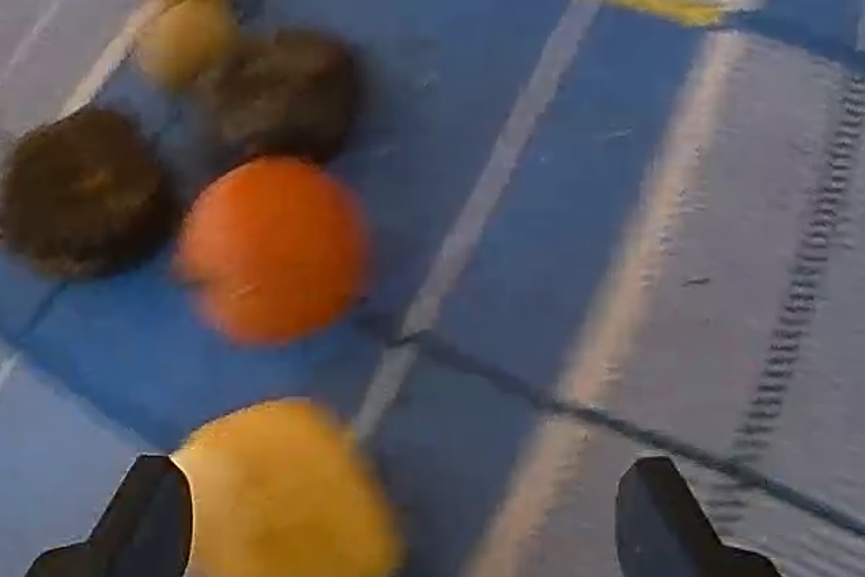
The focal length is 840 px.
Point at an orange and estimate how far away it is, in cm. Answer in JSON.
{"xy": [271, 249], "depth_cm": 16.8}
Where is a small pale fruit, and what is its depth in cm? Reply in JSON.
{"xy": [294, 527], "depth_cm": 14.9}
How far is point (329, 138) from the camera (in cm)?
20.0
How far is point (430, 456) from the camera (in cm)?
17.3
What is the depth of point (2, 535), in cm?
18.5
